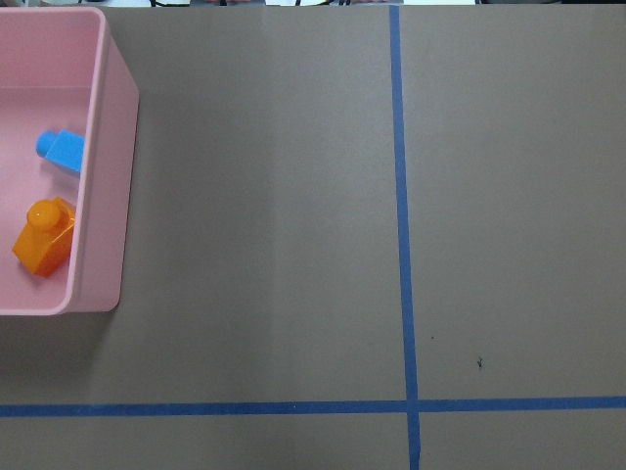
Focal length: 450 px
Taking depth into account, point 418,70 and point 186,319 are 13.1 inches apart.
Measured from the camera, point 418,70 is 18.1 inches away.
Measured in 3D, the distance from point 139,275 to point 521,407 is 14.0 inches.
Point 186,319 has a depth from the camera of 15.8 inches.
Along the camera's viewing axis, point 139,275 is 16.2 inches out.
From the lens, point 437,439 is about 14.9 inches away.
The estimated distance from point 139,431 to point 583,314 is 15.7 inches.
In camera coordinates, point 139,431 has a depth of 14.9 inches.
